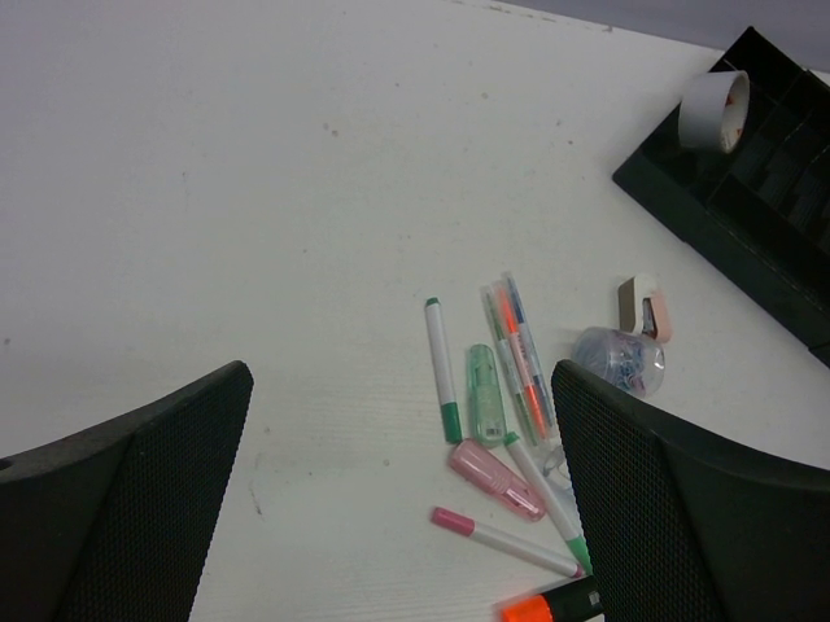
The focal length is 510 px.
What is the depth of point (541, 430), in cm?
42.0
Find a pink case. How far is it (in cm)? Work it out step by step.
Position in the image: (474, 463)
Endpoints: (455, 448), (544, 515)
Apparent size = √((544 - 455)² + (515 - 448)²) = 111 px
Physical size ≈ 8.7 cm
Depth = focal length · physical size / apparent size = 510 · 8.7 / 111 = 40.0 cm
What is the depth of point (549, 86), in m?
0.584
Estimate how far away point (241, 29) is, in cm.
50.8
